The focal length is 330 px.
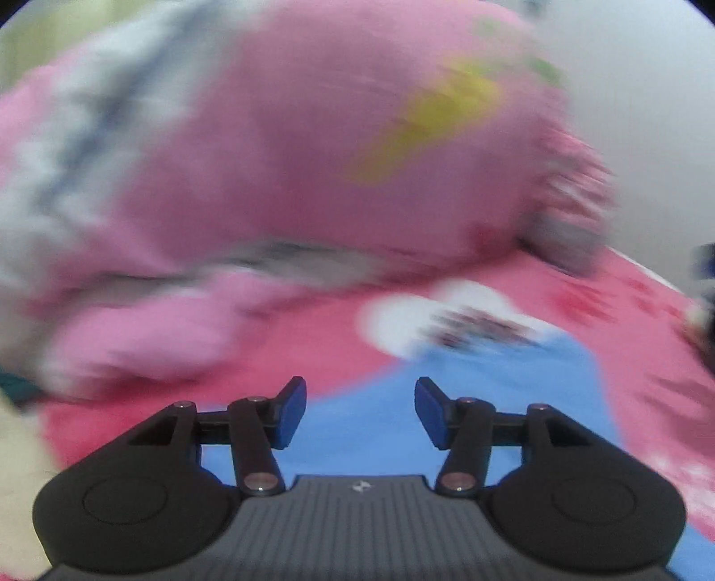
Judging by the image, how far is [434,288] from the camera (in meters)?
0.412

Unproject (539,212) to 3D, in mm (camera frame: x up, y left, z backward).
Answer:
(146, -281, -464)

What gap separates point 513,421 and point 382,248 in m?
0.323

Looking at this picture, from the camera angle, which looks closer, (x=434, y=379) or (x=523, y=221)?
(x=434, y=379)

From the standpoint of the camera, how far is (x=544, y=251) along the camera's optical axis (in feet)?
1.599

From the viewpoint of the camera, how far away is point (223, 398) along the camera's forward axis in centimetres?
26.7

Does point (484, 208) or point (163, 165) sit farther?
point (484, 208)

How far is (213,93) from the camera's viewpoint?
23.1cm

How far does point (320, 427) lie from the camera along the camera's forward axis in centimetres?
24.8

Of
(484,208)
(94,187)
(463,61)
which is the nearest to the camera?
(94,187)

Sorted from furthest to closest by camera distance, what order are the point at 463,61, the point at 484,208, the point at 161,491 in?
the point at 484,208 → the point at 463,61 → the point at 161,491

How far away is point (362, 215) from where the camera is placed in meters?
0.351

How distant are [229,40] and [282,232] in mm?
213

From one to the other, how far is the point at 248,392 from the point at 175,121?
0.248 metres

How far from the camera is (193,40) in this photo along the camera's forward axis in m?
0.204

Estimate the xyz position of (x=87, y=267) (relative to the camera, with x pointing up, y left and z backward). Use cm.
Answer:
(3.3, 24.7, -22.3)

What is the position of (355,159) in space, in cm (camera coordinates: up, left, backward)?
(14.1, 0.7, -30.5)

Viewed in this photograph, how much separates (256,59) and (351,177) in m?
0.154

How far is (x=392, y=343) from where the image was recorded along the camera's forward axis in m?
0.333

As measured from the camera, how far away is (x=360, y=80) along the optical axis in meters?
0.265

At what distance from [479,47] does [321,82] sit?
0.727 ft

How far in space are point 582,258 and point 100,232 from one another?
2.010 ft
